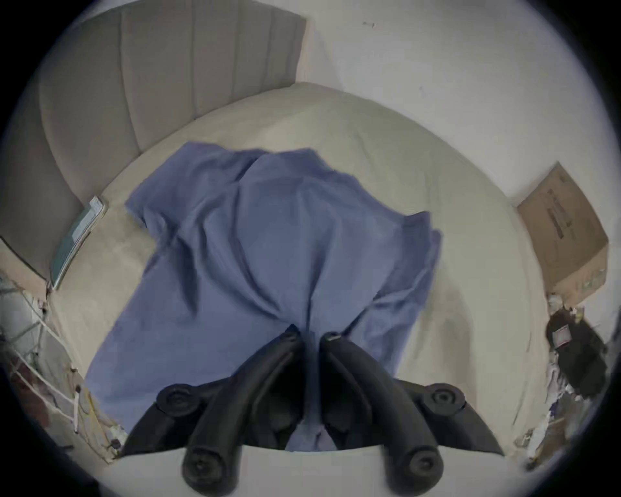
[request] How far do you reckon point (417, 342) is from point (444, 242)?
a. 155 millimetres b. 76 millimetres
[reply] a.
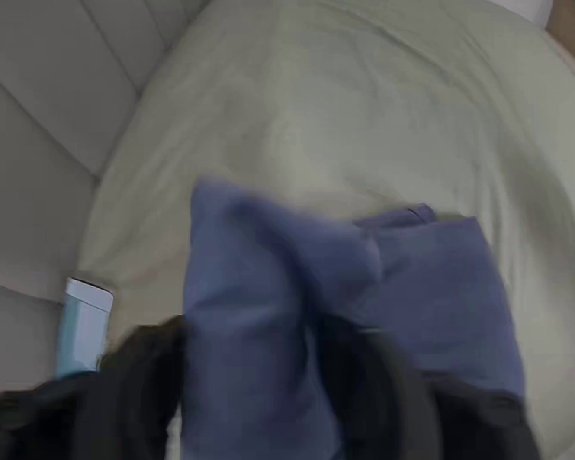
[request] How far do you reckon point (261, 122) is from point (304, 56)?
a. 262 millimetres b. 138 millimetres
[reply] b.
